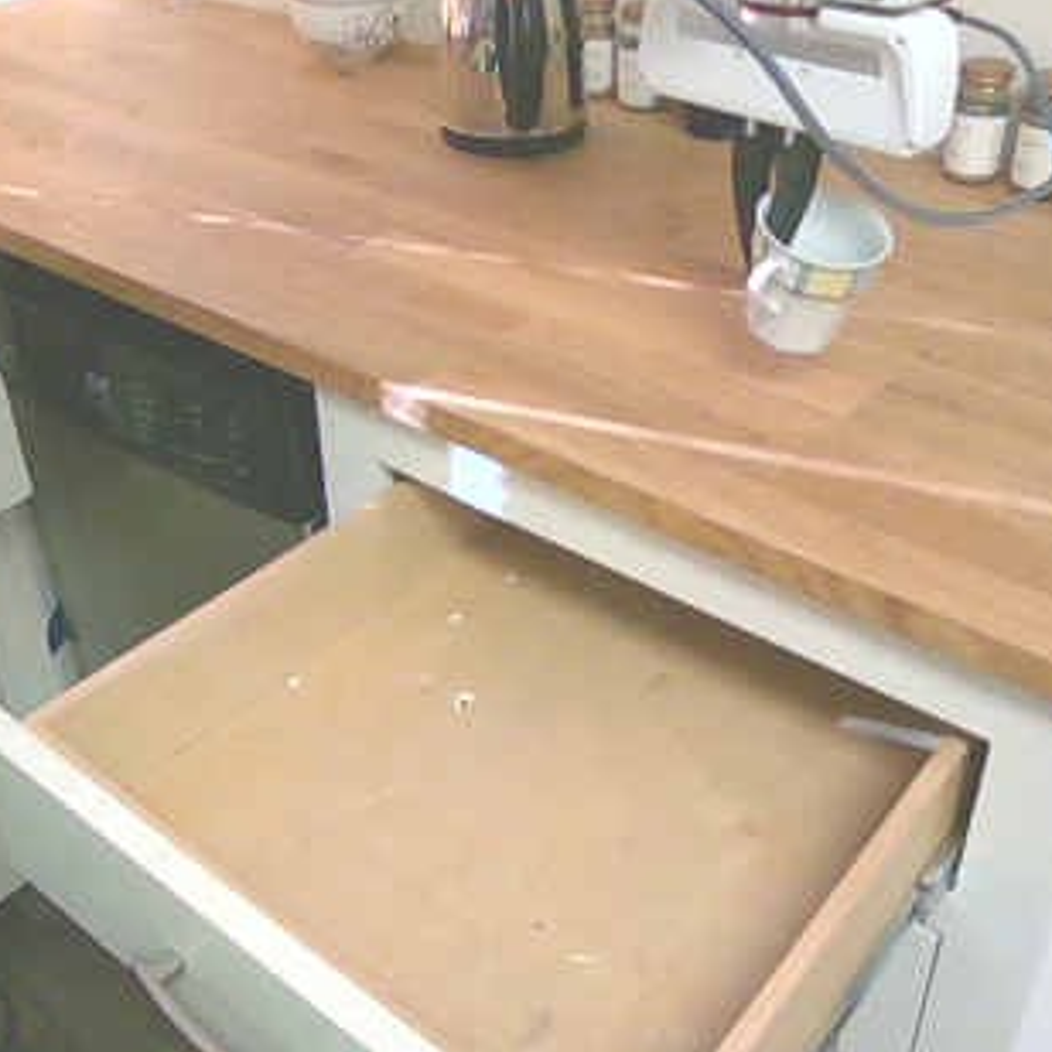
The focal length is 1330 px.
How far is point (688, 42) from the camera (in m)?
0.798
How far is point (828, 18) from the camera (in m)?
0.716
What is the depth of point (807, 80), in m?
0.748
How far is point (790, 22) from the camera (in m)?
0.743
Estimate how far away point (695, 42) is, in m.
0.795
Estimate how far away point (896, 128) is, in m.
0.719
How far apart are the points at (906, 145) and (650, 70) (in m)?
0.180
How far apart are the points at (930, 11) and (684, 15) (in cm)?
15.5
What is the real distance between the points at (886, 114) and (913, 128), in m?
0.018
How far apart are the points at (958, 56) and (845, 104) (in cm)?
6.2
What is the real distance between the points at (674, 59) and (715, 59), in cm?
3.1
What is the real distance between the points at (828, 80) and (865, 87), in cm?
2.4
